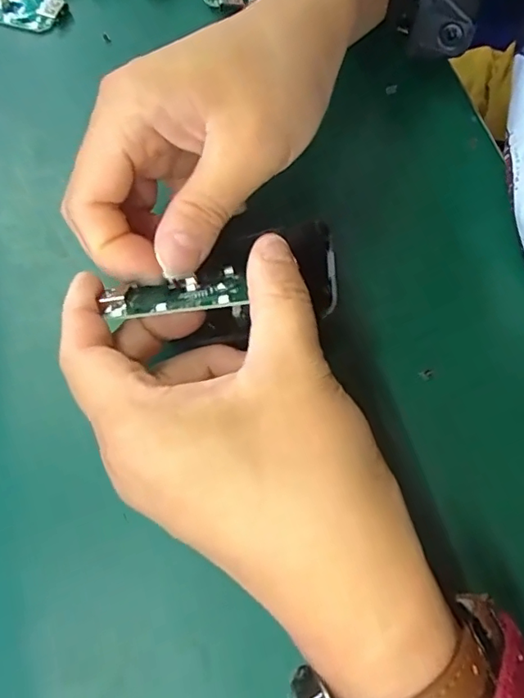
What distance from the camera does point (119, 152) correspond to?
0.17 meters

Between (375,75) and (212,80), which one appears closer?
(212,80)

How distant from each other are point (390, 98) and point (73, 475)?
0.32 m

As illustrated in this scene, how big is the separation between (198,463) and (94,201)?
9.5 cm

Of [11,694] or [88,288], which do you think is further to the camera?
[11,694]

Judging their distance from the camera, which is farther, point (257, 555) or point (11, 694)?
point (11, 694)

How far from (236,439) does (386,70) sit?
8.10 inches

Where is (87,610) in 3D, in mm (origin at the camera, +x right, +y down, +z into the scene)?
(-111, 165, 360)

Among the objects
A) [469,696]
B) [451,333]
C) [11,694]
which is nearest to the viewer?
[469,696]

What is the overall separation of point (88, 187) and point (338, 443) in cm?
11.5

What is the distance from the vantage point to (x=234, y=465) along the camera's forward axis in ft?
0.45

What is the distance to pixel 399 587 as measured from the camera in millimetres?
132

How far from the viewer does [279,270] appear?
166mm

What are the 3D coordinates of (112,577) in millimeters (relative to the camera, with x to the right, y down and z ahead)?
(-100, 151, 374)

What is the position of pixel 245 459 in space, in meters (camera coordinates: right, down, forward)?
(-0.004, 0.028, 0.138)

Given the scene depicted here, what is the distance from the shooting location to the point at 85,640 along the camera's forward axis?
35.4cm

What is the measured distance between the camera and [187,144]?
173 millimetres

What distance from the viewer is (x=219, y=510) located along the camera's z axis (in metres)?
0.14

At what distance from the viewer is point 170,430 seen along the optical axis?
0.467 feet

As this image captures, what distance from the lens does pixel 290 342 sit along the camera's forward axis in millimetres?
154

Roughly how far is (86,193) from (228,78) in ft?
0.20

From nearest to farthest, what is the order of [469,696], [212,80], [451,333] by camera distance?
1. [469,696]
2. [212,80]
3. [451,333]

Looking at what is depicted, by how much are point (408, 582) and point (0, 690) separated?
293mm
